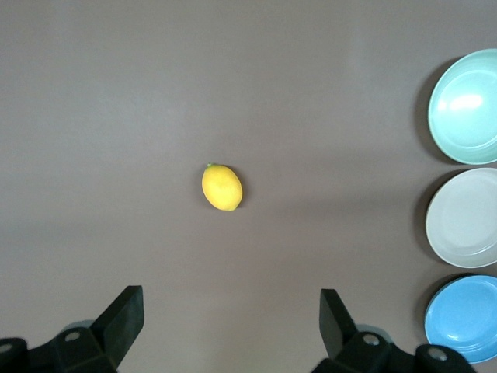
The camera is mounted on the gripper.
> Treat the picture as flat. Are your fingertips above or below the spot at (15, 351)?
The fingertips appear above the spot at (15, 351) in the picture.
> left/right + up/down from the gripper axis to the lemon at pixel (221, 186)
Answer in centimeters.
The sideways and vertical offset from the gripper's axis to the lemon at pixel (221, 186) is 4.1 cm left and 3.7 cm up.
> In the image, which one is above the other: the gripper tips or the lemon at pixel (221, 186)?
In the image, the lemon at pixel (221, 186) is above the gripper tips.
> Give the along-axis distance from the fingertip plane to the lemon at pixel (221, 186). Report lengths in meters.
Measured along the approach axis, the fingertips are short of the lemon at pixel (221, 186) by 0.361 m.
